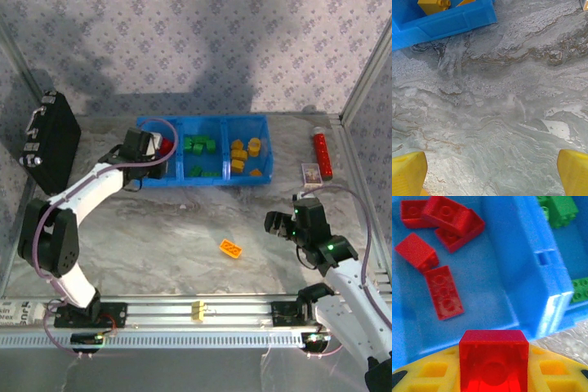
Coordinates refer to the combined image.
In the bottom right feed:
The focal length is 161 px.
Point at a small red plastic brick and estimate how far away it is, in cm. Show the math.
Pixel: (493, 361)
Edges: (459, 360), (528, 360)
Span in pixels = 528 - 459 = 69 px
Real span ≈ 3.0 cm
Distance = focal length × real span / span in pixels = 161 × 3.0 / 69 = 7.0 cm
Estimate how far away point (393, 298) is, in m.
0.16
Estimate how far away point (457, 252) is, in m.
0.24
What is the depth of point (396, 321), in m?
0.15
